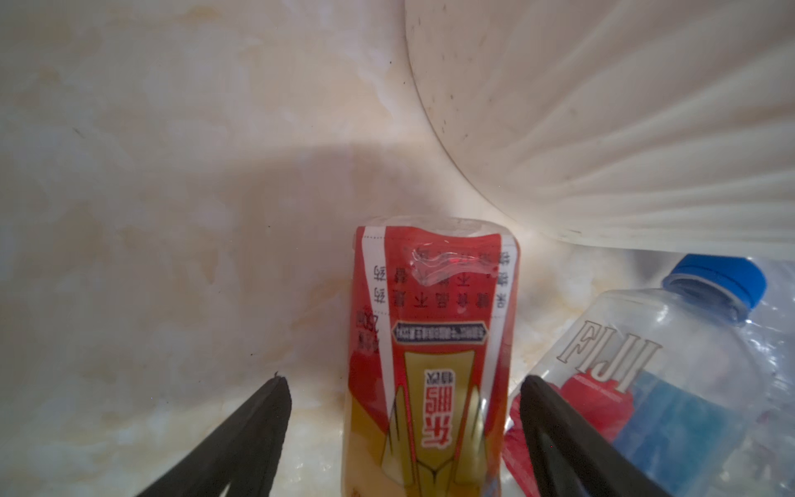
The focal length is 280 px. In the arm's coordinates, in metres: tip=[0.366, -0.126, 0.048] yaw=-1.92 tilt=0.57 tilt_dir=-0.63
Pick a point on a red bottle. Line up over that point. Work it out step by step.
Red bottle: at (434, 322)
Where the gripper would land: (400, 397)
Offset right in the picture ~ 0.006 m
Offset up in the picture ~ 0.027 m
Picture right, in the arm's axes = (cos(yaw), sin(yaw)) = (cos(-1.92), sin(-1.92)) = (-0.342, -0.940)
Picture up, in the arm's axes = (-sin(yaw), cos(yaw)) = (0.940, -0.342)
Move = offset right * picture right + offset up * picture up = 0.006 * (-0.342, -0.940) + 0.027 * (0.940, -0.342) = (0.023, -0.015) m
Target = tip + move = (0.366, -0.126) + (0.023, -0.015) = (0.389, -0.141) m
Distance to move = sqrt(0.023**2 + (-0.015)**2) = 0.027 m
Lined up before moving (within 0.02 m)? 0.027 >= 0.02, so no
